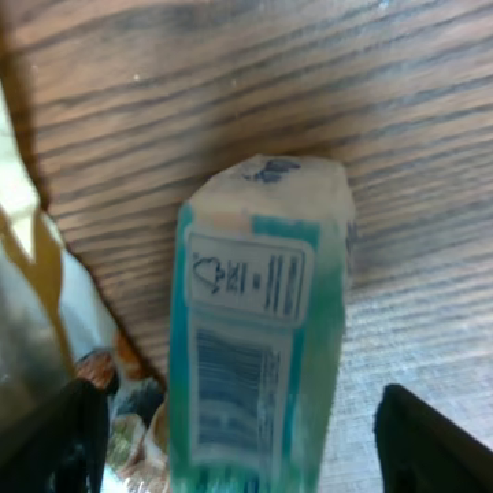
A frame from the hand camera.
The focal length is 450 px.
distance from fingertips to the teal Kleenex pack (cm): 5.0
